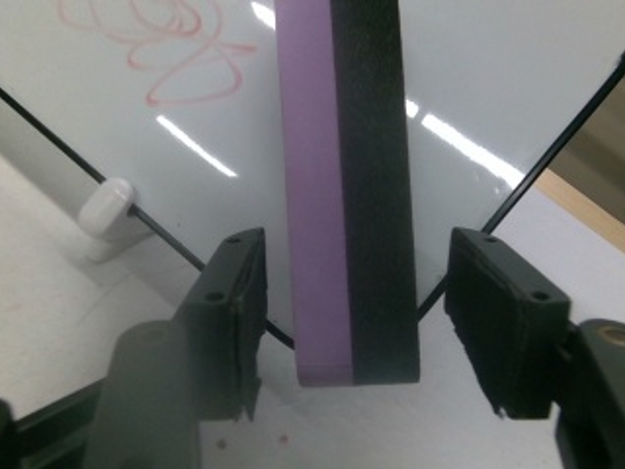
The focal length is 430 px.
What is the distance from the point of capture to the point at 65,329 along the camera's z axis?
5.75 inches

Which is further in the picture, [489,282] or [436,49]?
[436,49]

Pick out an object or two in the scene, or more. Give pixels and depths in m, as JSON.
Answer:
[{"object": "eraser", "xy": [348, 196], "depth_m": 0.094}]

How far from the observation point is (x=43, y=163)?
181 mm

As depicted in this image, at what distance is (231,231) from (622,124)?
148.0 cm

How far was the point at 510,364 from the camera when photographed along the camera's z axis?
0.074m

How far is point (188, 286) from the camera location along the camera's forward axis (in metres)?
0.173

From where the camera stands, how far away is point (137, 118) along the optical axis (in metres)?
0.153

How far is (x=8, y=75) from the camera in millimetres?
161

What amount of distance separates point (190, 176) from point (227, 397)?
0.095 metres

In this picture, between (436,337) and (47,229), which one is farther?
(436,337)

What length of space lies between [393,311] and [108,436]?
62 millimetres

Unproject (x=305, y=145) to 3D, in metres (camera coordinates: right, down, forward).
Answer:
(-0.001, -0.020, 0.095)

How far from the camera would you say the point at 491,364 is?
8.2cm

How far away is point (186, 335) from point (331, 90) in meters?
0.049

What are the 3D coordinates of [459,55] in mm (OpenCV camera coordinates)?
(48, -58, 135)

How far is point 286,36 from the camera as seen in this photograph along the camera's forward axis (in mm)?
78

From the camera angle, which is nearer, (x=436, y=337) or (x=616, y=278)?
(x=436, y=337)
